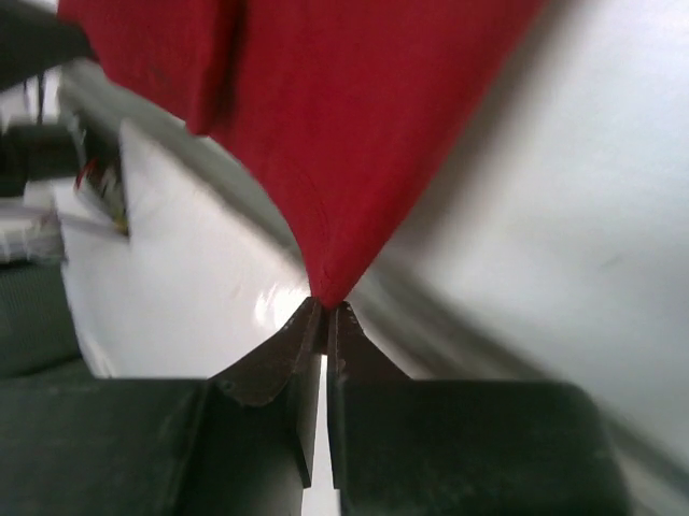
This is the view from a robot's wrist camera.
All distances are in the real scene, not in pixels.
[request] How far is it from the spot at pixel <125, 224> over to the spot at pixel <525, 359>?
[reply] 39.6cm
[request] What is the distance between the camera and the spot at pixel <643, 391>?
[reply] 11.0cm
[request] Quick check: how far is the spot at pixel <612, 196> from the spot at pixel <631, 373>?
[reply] 4.8cm
